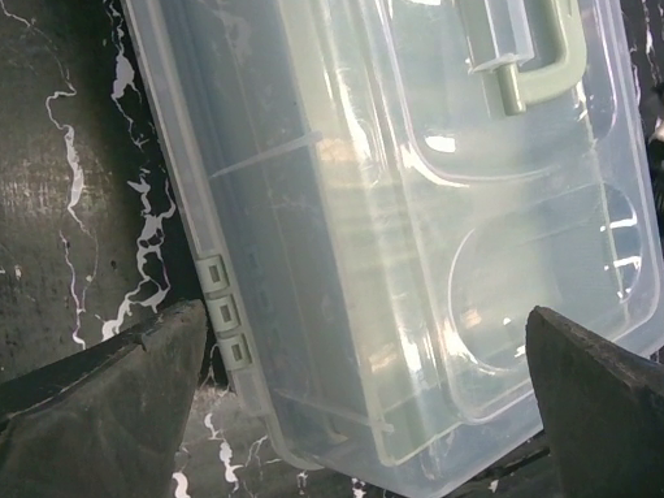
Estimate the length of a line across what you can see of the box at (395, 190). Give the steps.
True size ≈ 22.8 cm
Endpoints: (188, 230), (641, 144)
Size in pixels = √((641 - 188)² + (230 - 144)²) = 461 px
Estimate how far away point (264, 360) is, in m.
0.271
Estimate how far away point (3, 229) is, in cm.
31.5
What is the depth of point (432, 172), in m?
0.214
